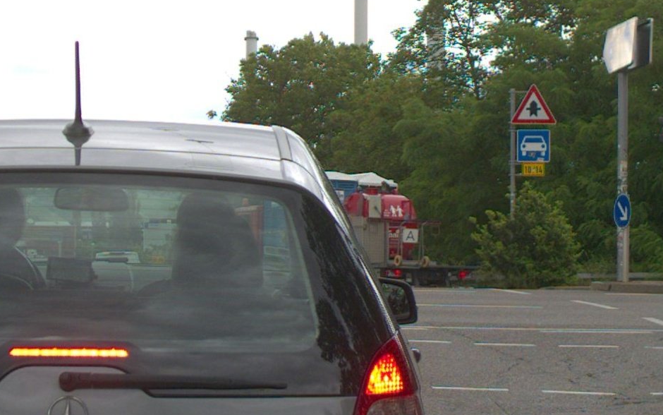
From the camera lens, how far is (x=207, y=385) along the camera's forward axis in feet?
17.3

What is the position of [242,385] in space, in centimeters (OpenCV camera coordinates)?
(-19, 38, 524)

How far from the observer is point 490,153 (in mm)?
61837

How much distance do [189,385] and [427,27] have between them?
233 ft

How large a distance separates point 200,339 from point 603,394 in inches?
436

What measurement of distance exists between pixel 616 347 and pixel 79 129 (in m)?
14.2

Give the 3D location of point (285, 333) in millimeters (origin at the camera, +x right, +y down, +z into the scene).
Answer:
(-105, 284, 5482)

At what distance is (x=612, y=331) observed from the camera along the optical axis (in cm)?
2143

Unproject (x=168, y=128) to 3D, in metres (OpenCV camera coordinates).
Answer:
(-0.40, -0.19, 5.93)

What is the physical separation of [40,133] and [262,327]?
3.71 ft

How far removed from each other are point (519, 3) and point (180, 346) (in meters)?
68.6

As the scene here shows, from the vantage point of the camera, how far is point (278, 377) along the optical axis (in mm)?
5268

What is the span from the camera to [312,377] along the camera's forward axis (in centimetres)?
521

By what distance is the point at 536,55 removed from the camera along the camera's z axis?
61.9 metres

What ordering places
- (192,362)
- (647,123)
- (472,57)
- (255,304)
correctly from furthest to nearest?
(472,57)
(647,123)
(192,362)
(255,304)

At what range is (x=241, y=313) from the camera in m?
5.20

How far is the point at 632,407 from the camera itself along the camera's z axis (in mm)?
15081

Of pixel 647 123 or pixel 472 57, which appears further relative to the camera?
pixel 472 57

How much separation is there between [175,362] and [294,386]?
0.39m

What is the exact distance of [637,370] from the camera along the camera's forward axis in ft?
58.8

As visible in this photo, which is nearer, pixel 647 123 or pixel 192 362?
pixel 192 362

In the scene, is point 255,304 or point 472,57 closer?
point 255,304

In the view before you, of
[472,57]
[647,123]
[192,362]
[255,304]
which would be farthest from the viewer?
[472,57]
